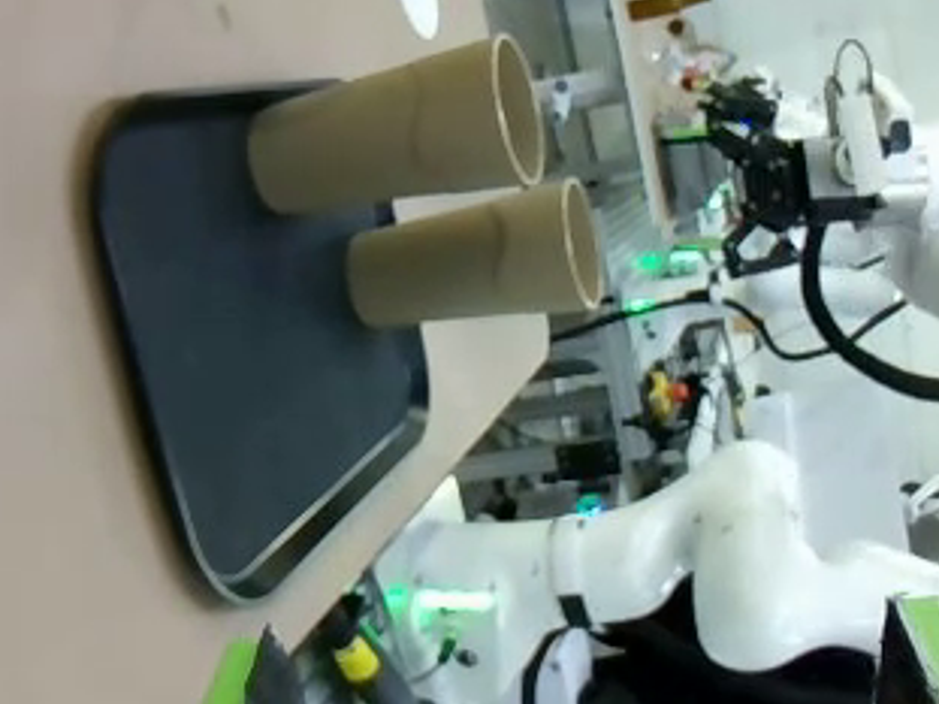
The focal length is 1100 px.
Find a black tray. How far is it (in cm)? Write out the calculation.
Position in the image: (276, 406)
Endpoints: (212, 94), (315, 544)
Size in the image = sqrt((315 - 212)**2 + (544 - 94)**2) = 462 px
True size ~ 26.0 cm
Depth = focal length * true size / size in the image = 1100 * 26.0 / 462 = 61.9 cm
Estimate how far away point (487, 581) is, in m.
1.035
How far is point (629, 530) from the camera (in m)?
1.033
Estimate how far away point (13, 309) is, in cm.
41.8
